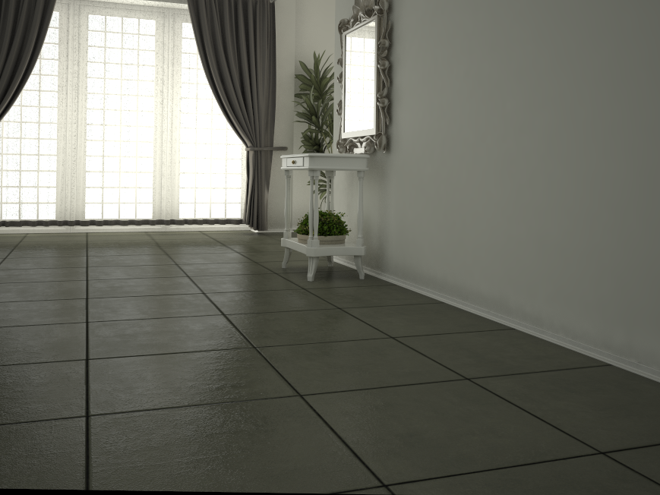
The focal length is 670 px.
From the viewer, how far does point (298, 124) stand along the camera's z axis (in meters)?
7.93

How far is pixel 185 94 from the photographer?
7.06m

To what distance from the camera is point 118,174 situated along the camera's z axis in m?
6.99

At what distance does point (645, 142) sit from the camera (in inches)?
91.9

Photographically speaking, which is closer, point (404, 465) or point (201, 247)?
point (404, 465)

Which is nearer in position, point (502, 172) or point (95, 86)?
point (502, 172)

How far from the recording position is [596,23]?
2513mm

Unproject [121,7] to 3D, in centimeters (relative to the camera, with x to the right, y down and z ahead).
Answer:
(-219, -251, 679)

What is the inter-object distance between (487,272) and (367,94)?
1689 mm

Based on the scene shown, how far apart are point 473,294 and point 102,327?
1772 millimetres

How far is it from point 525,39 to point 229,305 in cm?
192

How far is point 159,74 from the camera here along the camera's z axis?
699cm

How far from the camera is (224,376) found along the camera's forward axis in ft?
7.47

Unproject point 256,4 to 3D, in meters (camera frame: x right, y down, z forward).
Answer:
(-0.80, -2.64, 7.06)

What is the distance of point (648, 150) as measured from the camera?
2324mm

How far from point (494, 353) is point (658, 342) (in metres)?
0.57

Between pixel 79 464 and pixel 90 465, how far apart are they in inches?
1.1

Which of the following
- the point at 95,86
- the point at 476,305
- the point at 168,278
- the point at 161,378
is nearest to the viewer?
the point at 161,378

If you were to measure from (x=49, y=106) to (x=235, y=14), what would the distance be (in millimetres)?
2170

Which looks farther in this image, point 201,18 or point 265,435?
point 201,18

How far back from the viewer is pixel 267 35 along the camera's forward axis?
7.17 metres

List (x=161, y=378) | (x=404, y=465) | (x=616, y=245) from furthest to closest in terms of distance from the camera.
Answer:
(x=616, y=245) → (x=161, y=378) → (x=404, y=465)

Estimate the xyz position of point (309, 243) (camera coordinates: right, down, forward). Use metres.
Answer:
(-0.13, -0.03, 4.26)
